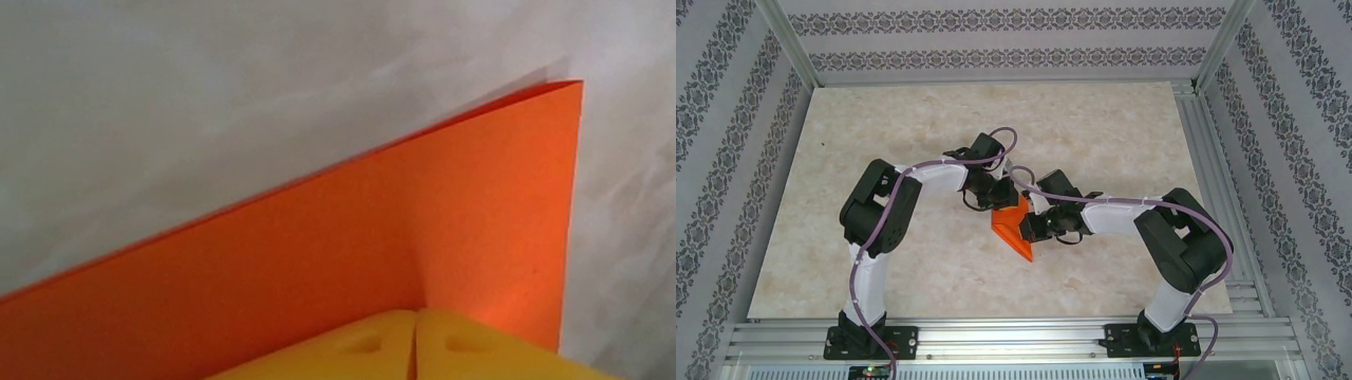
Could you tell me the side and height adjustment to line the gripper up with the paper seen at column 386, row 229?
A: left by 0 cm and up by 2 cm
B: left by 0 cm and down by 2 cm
A
